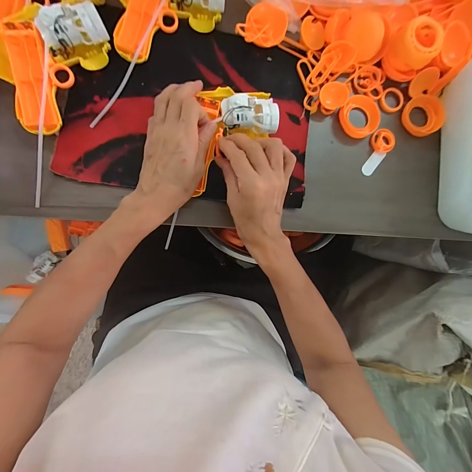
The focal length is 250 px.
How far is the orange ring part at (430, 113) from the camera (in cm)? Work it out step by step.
Opposite edges: (400, 115), (445, 116)
Actual size ~ 6.5 cm
Size in the image = sqrt((445 - 400)**2 + (116 - 115)**2) = 45 px
Depth = focal length * actual size / size in the image = 250 * 6.5 / 45 = 36.1 cm
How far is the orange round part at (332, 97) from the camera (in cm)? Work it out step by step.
Opposite edges: (319, 94), (349, 94)
Actual size ~ 4.3 cm
Size in the image = 349 - 319 = 30 px
Depth = focal length * actual size / size in the image = 250 * 4.3 / 30 = 35.8 cm
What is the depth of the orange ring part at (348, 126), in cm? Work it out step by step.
Opposite edges: (358, 94), (358, 139)
Actual size ~ 6.3 cm
Size in the image = 139 - 94 = 45 px
Depth = focal length * actual size / size in the image = 250 * 6.3 / 45 = 35.0 cm
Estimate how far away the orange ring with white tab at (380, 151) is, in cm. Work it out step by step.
Opposite edges: (392, 132), (361, 171)
Actual size ~ 7.2 cm
Size in the image = sqrt((392 - 361)**2 + (171 - 132)**2) = 50 px
Depth = focal length * actual size / size in the image = 250 * 7.2 / 50 = 36.0 cm
